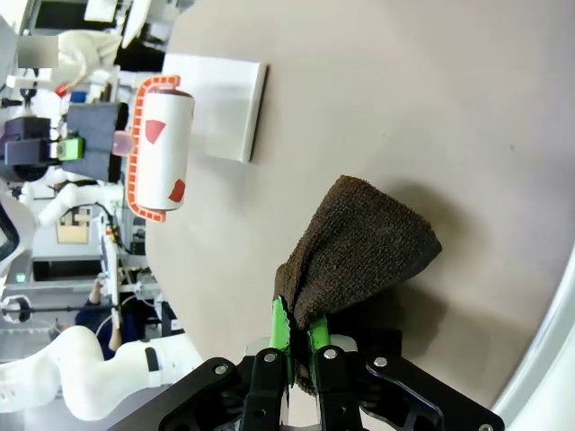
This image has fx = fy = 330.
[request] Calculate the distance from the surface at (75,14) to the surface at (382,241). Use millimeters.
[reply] Around 5872 mm
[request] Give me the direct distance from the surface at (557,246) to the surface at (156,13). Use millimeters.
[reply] Around 1569 mm
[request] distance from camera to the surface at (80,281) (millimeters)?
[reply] Around 4350 mm
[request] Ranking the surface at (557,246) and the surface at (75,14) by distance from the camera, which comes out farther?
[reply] The surface at (75,14)
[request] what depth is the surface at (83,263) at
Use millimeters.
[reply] Around 4623 mm
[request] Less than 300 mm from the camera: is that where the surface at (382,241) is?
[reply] Yes
